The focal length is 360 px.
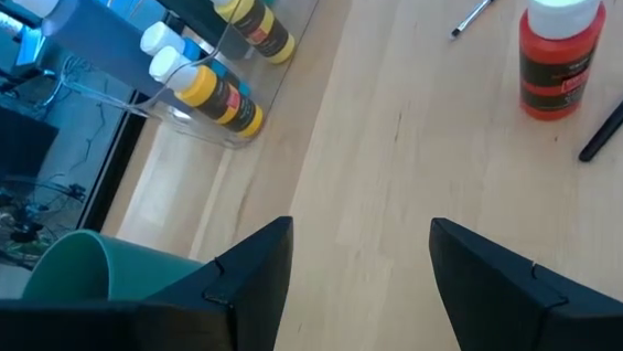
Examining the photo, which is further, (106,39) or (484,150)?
(106,39)

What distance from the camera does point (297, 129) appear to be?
0.31m

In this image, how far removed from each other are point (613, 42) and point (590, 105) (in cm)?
4.5

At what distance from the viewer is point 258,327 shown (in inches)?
2.91

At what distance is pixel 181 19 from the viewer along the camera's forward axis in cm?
32.8

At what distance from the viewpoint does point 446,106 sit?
25.2cm

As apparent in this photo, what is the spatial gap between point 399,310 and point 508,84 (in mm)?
167

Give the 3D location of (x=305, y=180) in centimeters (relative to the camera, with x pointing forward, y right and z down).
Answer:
(29.2, -0.4, 0.4)

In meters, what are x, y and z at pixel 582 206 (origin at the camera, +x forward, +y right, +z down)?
(0.193, 0.153, 0.018)

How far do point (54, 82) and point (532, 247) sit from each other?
3.19 m

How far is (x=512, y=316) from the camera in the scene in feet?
0.21

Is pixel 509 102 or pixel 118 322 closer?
pixel 118 322

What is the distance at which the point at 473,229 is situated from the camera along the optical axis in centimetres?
21.8

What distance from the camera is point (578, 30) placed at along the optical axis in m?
0.15

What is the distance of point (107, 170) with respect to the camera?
0.42m

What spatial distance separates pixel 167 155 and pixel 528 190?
0.34 meters

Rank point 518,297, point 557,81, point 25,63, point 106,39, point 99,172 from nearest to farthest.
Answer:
point 518,297, point 557,81, point 106,39, point 99,172, point 25,63
